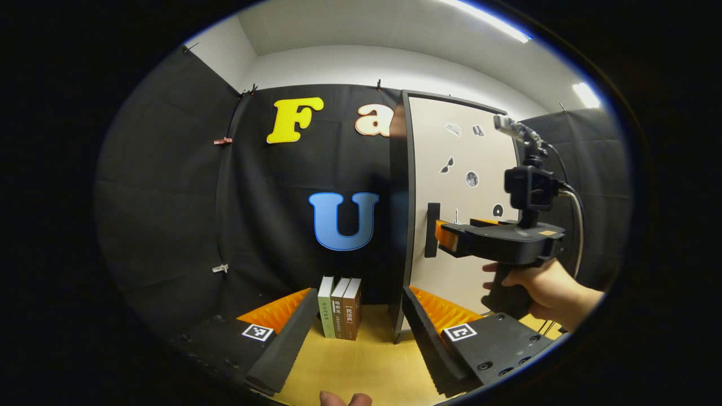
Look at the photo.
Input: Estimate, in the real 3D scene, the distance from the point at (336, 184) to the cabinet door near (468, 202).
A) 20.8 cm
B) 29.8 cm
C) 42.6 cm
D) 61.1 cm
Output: D
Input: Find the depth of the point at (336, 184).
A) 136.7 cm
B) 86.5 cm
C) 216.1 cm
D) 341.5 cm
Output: B
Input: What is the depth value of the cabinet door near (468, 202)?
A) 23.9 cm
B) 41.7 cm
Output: B
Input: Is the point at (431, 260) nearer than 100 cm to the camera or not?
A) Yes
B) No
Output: A
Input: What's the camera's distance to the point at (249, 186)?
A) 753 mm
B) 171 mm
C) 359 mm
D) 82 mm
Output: A
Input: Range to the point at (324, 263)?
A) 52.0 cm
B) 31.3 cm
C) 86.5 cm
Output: C
